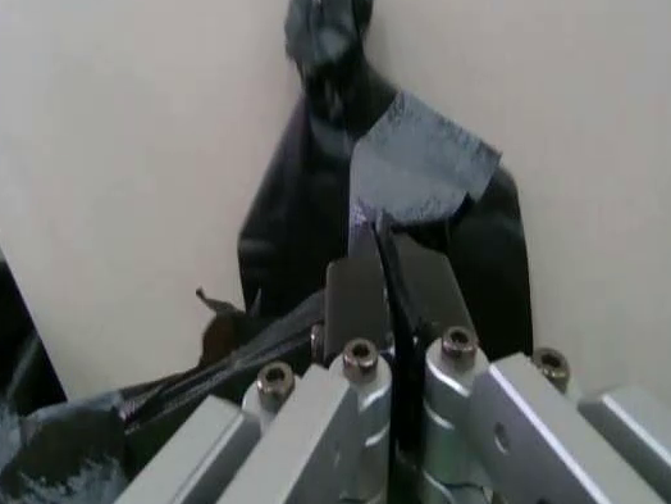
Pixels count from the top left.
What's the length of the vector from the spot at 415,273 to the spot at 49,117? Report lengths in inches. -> 23.1
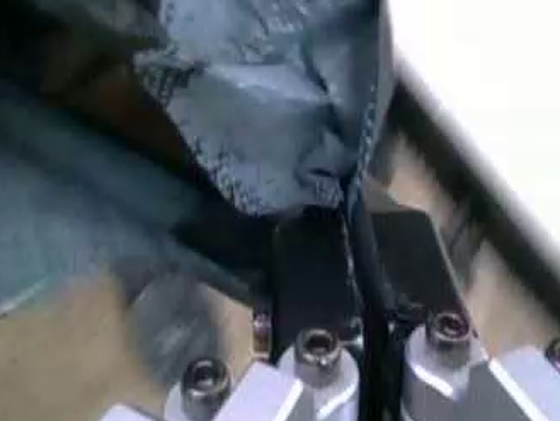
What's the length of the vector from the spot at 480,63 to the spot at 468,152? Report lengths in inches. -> 2.9
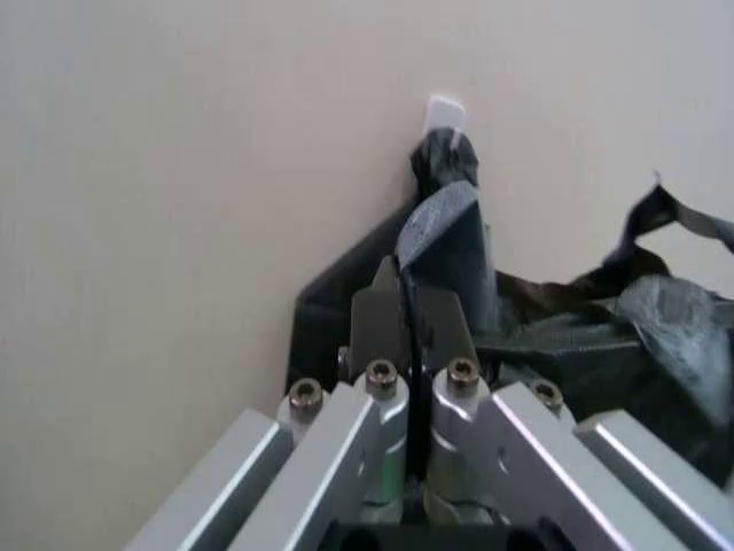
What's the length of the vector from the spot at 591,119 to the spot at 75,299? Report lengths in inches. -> 26.5
